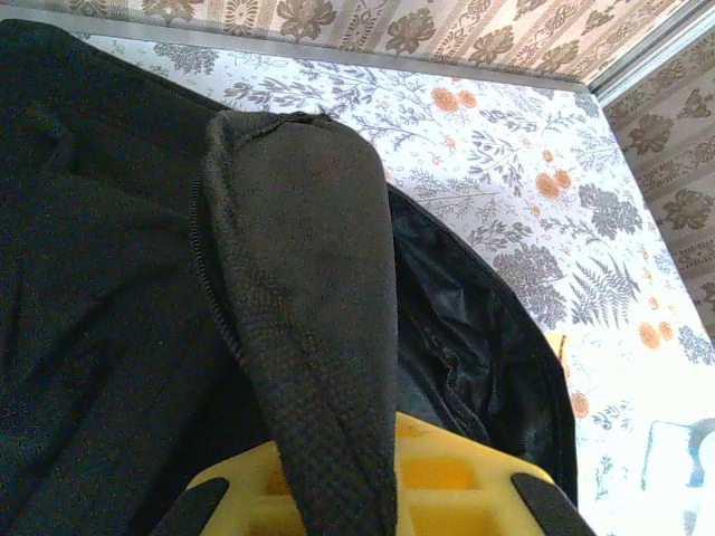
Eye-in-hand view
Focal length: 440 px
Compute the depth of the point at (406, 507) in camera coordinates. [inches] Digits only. 2.2
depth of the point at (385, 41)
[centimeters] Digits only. 55.3
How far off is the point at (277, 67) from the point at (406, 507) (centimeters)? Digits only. 49.1
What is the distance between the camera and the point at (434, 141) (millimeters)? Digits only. 528
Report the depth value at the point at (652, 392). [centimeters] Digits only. 53.4
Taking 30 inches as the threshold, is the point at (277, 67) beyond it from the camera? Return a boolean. false
